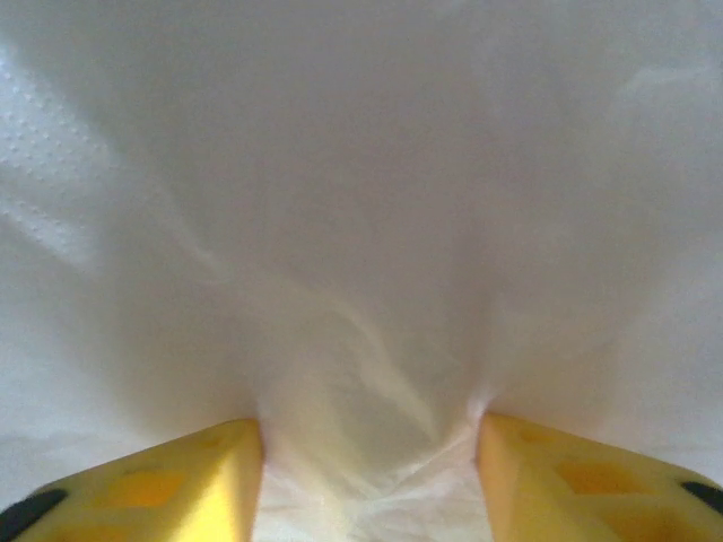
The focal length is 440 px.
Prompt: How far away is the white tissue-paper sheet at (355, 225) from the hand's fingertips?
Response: The fingertips are 47 millimeters from the white tissue-paper sheet at (355, 225).

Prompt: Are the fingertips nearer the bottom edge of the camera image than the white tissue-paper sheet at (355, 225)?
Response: Yes.

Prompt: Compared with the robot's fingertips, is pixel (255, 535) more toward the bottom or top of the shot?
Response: Pixel (255, 535) is nearer the bottom of the shot than the robot's fingertips.

